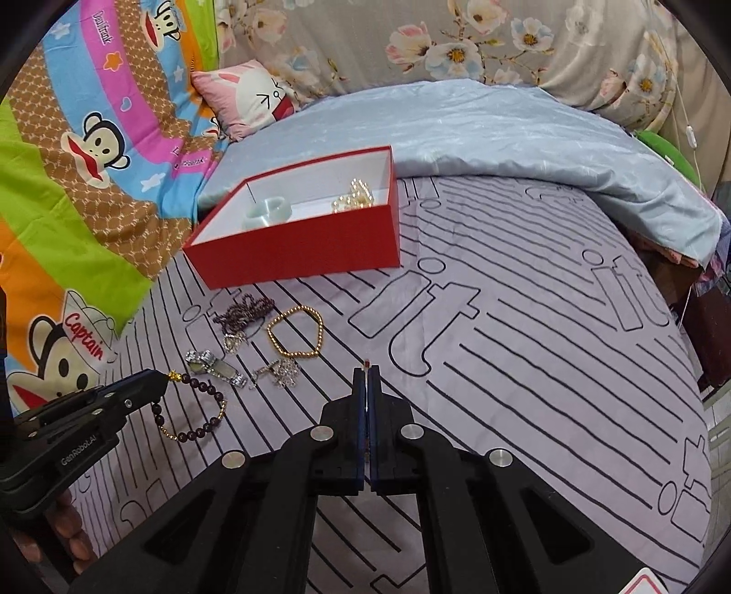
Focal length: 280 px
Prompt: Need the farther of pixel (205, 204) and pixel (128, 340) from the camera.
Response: The more distant is pixel (205, 204).

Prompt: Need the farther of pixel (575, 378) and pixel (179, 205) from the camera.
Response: The more distant is pixel (179, 205).

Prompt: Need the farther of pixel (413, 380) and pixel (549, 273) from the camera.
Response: The more distant is pixel (549, 273).

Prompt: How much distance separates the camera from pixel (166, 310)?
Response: It's about 11.7 inches away.

